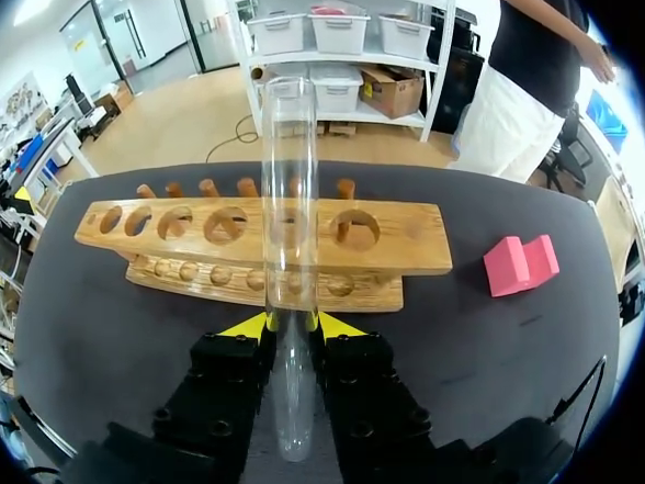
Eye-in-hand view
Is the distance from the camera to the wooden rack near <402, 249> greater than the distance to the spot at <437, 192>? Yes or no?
no

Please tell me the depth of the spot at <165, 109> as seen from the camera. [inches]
71.9 in

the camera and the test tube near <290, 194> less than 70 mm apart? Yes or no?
no

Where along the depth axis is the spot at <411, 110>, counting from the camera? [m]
1.274 m

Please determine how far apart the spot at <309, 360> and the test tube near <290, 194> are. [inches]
2.7 in

